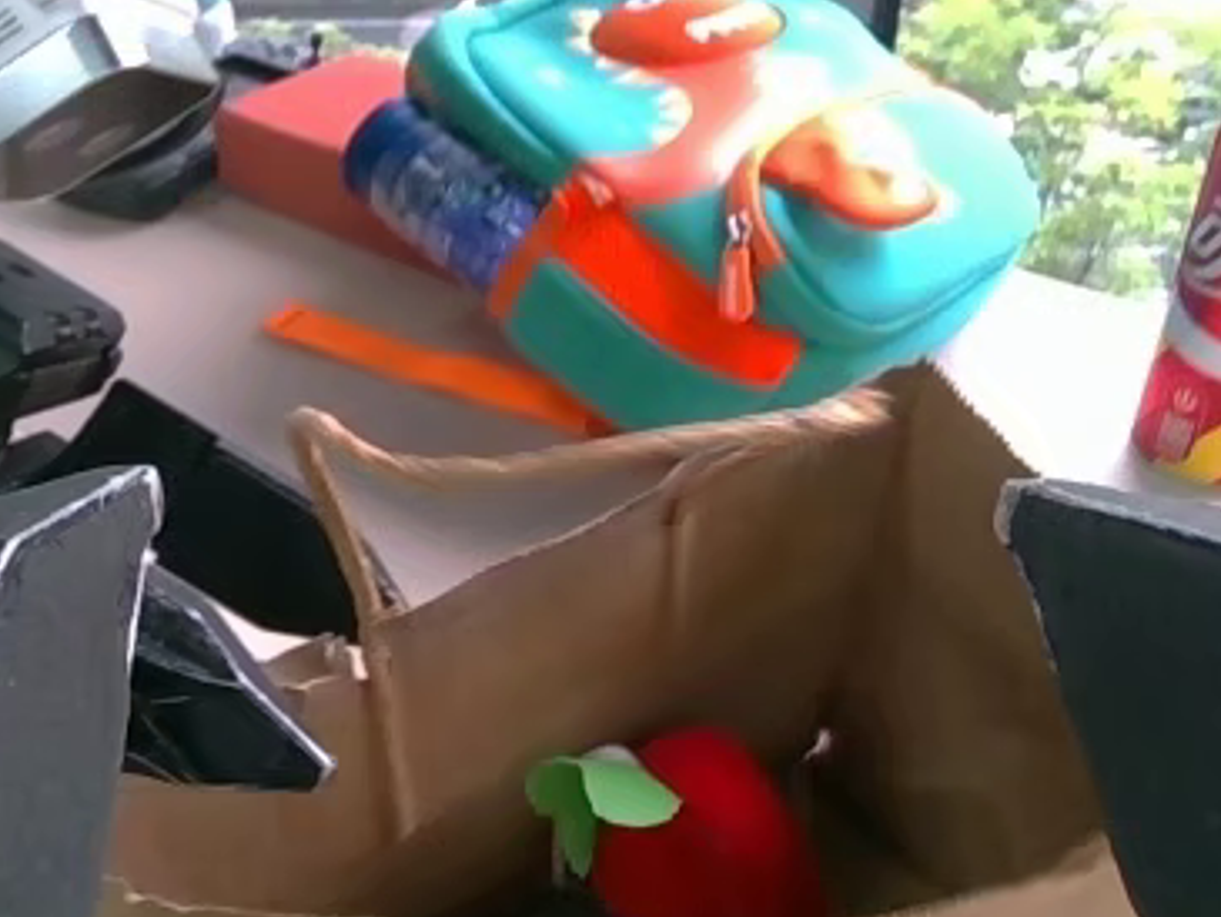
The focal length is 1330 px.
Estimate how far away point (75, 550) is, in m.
0.088
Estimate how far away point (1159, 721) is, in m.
0.085
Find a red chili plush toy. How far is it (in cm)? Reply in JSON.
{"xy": [680, 831], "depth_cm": 28.5}
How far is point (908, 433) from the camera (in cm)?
29.2
